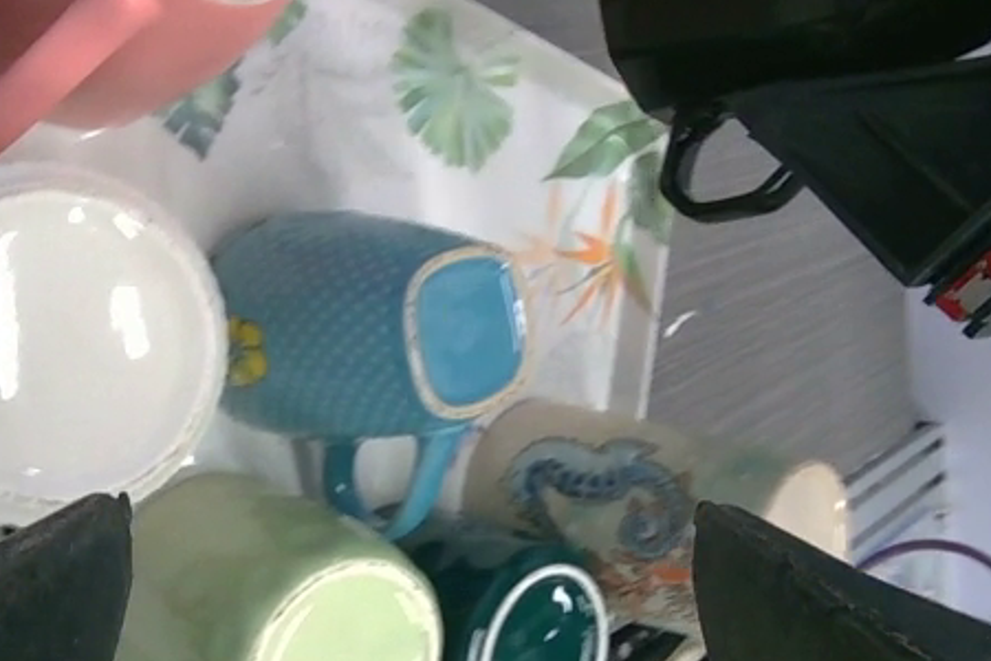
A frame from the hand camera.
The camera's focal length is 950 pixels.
Question: If the camera image were mistakenly flipped horizontally, would the handle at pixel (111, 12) appear to the left or right of the gripper?
Answer: Right.

Question: Cutting a strip off one side of this photo to lose the mug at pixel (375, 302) but keep the handle, which side should I cut, right or left?
Answer: Right.

Question: If you slide a sheet of paper up over the printed photo from its bottom edge, which of the mug or the handle gets hidden first?
Answer: The mug.

